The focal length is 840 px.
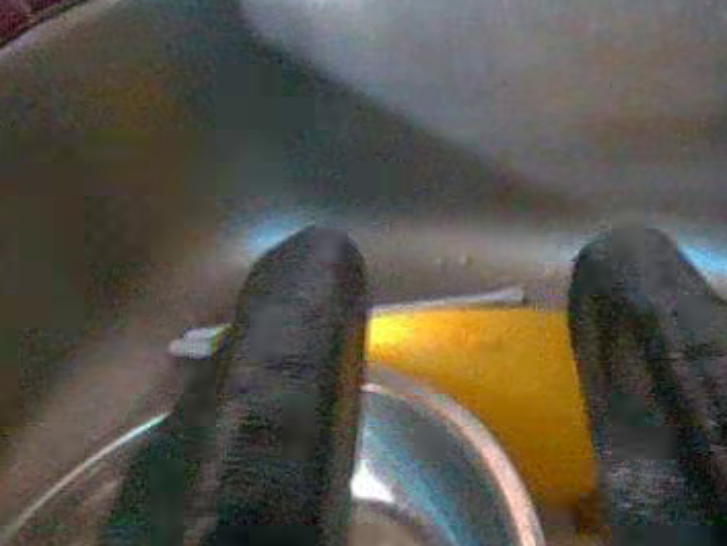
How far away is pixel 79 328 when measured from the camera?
1.156ft

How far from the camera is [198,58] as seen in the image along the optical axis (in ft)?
1.071

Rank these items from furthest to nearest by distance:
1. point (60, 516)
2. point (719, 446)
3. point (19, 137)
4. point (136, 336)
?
1. point (136, 336)
2. point (19, 137)
3. point (60, 516)
4. point (719, 446)

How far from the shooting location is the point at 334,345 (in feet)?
0.250

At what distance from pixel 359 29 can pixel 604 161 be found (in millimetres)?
100

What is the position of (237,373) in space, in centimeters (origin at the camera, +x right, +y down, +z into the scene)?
(-1.0, 0.8, 6.9)

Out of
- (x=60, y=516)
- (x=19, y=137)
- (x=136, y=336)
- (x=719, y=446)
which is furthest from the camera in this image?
(x=136, y=336)

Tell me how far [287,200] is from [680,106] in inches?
6.65

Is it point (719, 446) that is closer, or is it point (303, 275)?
point (719, 446)

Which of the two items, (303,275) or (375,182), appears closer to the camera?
(303,275)

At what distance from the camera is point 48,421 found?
337 mm

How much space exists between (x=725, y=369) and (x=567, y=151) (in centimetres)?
23.8

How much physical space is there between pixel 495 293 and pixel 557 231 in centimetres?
3.4

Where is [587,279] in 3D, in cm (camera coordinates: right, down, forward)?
(2.5, 0.1, 9.2)

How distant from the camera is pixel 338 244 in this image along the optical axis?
9.5 centimetres

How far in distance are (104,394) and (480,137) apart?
0.185m

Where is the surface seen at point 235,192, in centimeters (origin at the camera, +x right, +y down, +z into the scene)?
(-5.5, -3.5, 35.9)

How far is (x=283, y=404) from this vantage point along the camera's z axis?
0.067 meters

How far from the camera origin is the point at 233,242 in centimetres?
36.7

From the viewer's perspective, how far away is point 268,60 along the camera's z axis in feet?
1.057

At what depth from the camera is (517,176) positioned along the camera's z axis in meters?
0.314

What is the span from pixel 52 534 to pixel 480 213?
18.8cm

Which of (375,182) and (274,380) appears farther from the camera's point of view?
(375,182)
